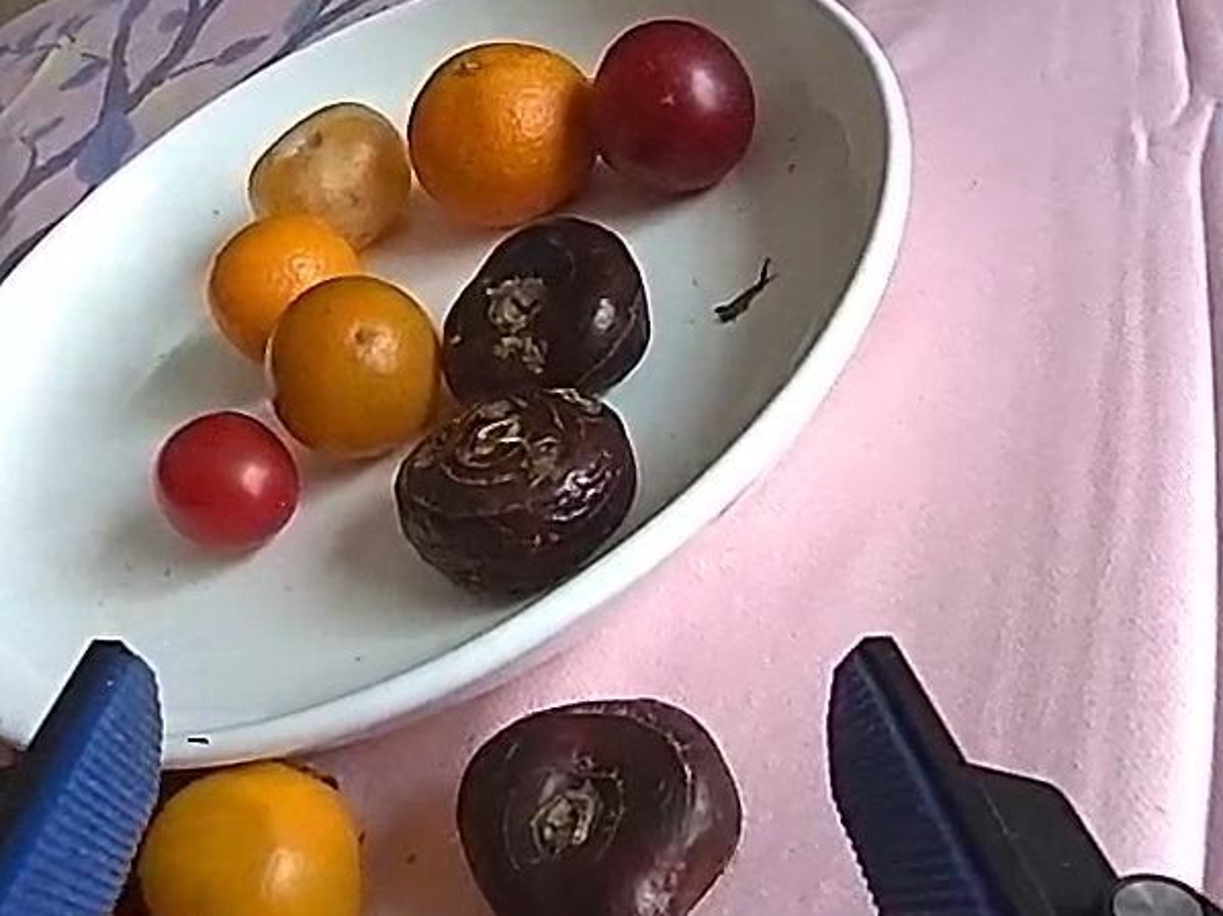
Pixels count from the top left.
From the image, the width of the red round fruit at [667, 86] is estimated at 3.6 centimeters.
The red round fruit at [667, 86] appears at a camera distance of 27.0 centimeters.
